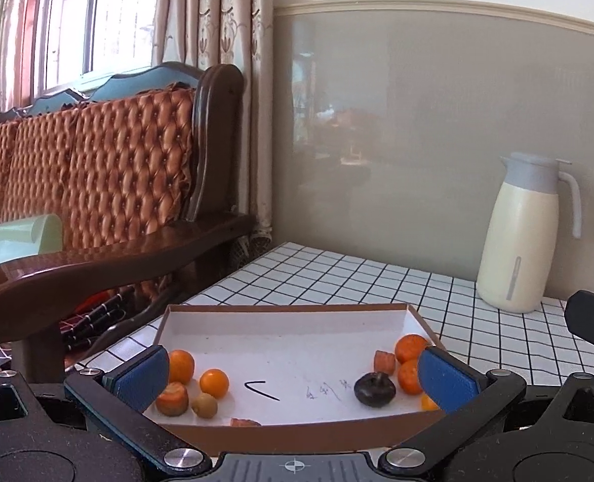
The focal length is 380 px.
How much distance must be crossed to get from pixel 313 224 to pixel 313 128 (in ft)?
0.715

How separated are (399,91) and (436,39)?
0.137 meters

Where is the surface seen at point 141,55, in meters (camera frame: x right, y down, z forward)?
(-0.549, -0.667, 1.152)

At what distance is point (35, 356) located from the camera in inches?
16.03

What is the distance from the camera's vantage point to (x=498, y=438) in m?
0.059

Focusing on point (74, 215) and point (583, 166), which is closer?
point (583, 166)

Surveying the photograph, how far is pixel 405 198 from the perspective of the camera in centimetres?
75.6

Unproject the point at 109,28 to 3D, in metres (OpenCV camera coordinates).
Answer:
(-0.741, -0.855, 1.198)

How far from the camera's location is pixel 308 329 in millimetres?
498

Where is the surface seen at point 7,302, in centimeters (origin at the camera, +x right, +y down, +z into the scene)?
(-33.5, 6.6, 33.9)

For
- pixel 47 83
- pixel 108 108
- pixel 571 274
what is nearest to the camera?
pixel 571 274

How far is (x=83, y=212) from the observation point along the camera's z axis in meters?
0.870

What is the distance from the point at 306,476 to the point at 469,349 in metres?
0.500

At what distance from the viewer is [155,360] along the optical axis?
116 mm

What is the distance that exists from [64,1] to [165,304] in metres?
1.815

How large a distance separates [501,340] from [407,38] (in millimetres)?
589

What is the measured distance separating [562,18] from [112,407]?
0.853m

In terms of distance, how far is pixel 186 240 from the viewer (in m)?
0.650

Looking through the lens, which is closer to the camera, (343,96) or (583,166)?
(583,166)

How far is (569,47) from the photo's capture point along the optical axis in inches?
20.36

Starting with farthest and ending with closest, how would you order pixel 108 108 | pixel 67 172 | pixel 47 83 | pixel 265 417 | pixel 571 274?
pixel 47 83
pixel 67 172
pixel 108 108
pixel 571 274
pixel 265 417

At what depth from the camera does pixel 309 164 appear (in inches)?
32.80

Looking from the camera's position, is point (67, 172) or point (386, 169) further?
point (67, 172)
